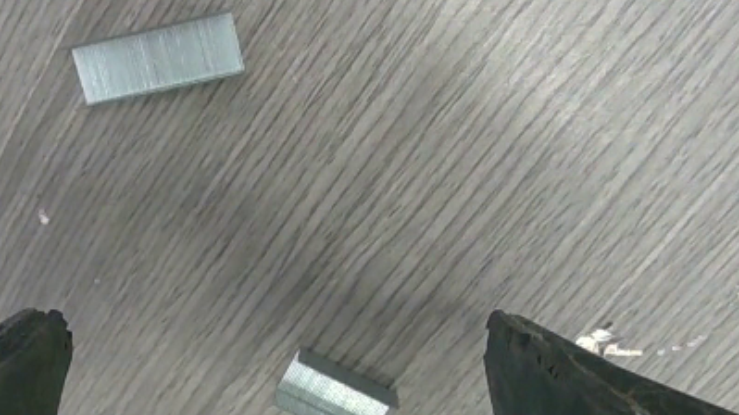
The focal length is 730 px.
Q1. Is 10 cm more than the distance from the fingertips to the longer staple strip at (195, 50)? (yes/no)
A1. Yes

